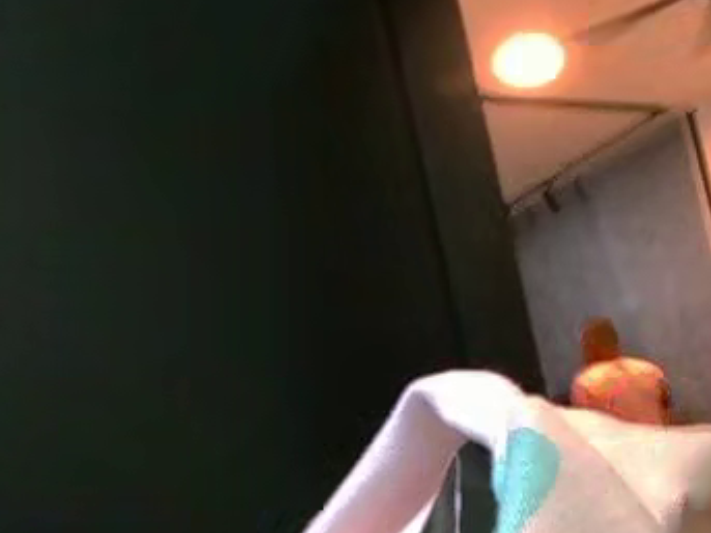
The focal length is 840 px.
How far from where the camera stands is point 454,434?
10.6 cm

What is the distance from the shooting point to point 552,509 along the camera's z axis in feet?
0.208

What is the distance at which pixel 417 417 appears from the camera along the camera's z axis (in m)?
0.110

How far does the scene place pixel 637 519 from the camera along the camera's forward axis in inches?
2.54

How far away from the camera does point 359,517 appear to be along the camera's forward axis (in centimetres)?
11.2

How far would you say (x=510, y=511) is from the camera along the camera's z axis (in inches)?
2.56

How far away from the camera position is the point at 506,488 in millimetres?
69
